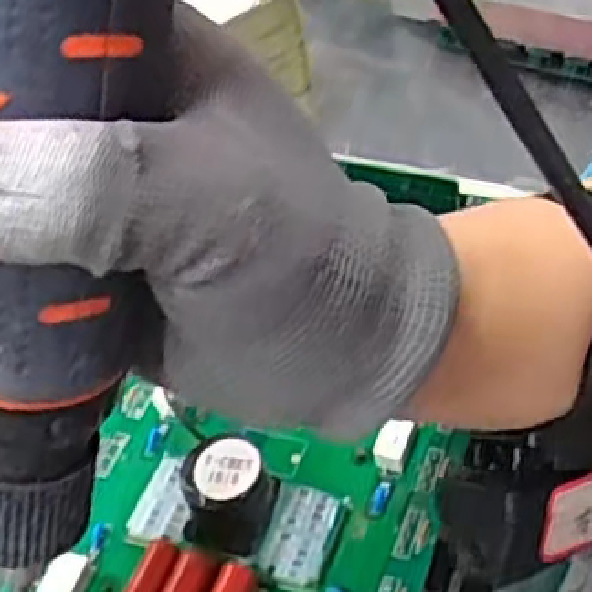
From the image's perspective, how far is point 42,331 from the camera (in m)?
0.216

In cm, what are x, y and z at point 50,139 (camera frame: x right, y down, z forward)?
(-4.2, -2.7, 17.9)

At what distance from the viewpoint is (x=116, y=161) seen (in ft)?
0.592

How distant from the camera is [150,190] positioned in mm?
184

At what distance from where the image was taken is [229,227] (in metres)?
0.191

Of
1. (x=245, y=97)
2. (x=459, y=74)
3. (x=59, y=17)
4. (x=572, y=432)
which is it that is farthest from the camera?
(x=459, y=74)

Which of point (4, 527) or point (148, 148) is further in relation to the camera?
point (4, 527)

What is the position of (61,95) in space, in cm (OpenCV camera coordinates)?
(-4.2, -3.6, 18.9)

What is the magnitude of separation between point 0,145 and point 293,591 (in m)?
0.189

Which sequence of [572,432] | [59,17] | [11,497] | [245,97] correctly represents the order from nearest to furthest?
[59,17] < [245,97] < [11,497] < [572,432]

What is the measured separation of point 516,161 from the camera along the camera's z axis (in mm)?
589

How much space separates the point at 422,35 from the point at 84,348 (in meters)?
0.468

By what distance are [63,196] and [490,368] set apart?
0.403 ft

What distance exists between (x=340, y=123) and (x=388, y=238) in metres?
0.372

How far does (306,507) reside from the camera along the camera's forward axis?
334mm

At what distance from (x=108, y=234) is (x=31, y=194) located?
1.4cm

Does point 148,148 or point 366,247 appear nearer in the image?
point 148,148

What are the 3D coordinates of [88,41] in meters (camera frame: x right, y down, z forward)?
(-0.036, -0.045, 0.182)

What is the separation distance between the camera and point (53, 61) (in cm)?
18.4

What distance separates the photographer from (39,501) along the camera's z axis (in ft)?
0.805

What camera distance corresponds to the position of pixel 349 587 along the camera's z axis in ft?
1.049

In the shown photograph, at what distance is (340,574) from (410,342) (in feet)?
0.385

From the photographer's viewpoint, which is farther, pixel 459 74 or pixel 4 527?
pixel 459 74
